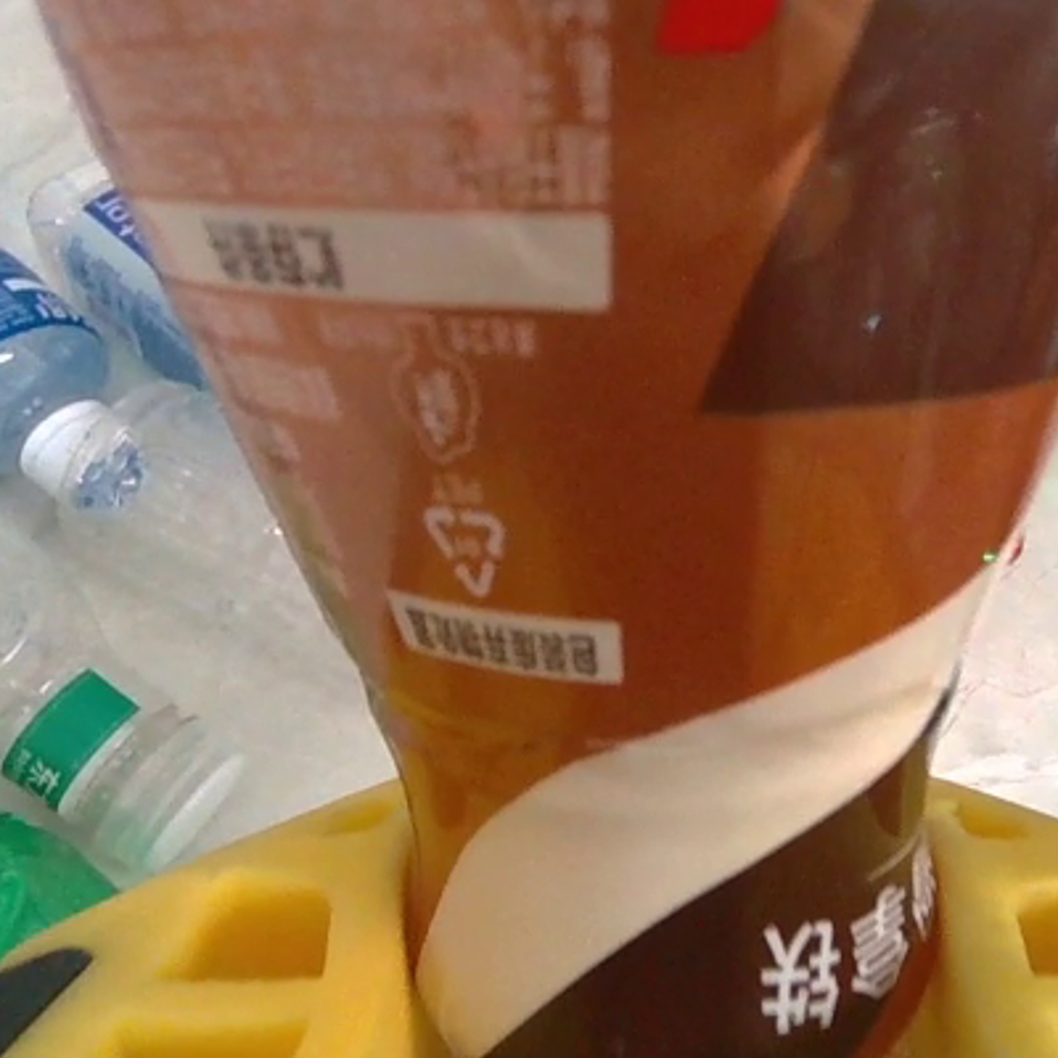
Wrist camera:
Getting the green label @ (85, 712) to the brown bottle means moving it which way on screen, right or left? Answer: right
The green label doesn't move. Which direction in the frame, up or down, does the brown bottle have to travel to reach it? Answer: down
For the green label to reach the brown bottle, which depth direction relative to the camera is needed: farther or closer? Answer: closer
Check this for me: is the green label narrower than 2 inches? True or false? Answer: true
